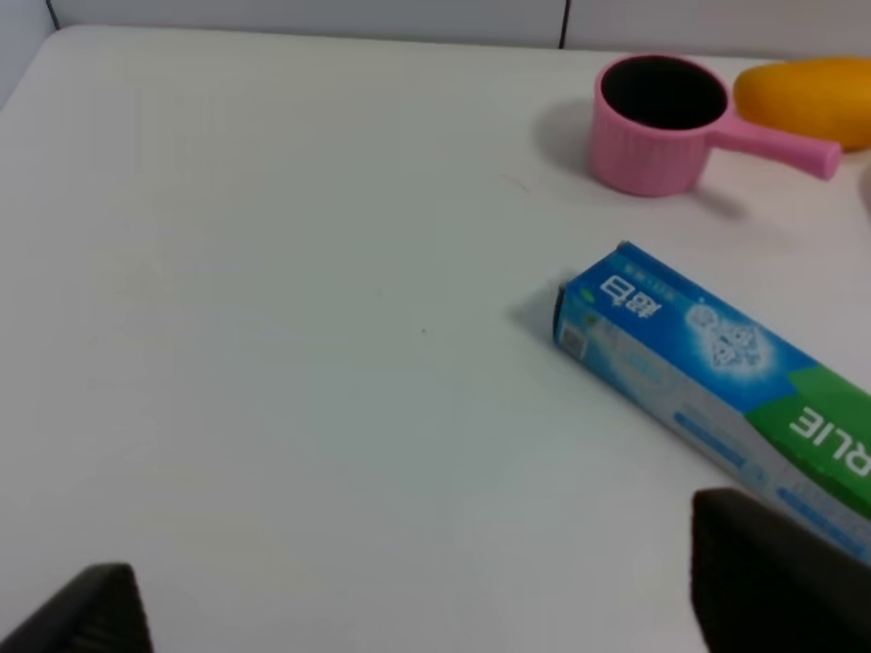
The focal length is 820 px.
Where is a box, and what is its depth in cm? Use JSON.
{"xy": [769, 414], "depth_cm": 39.7}
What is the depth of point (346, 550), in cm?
38.5
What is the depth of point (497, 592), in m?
0.376
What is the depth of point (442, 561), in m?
0.384
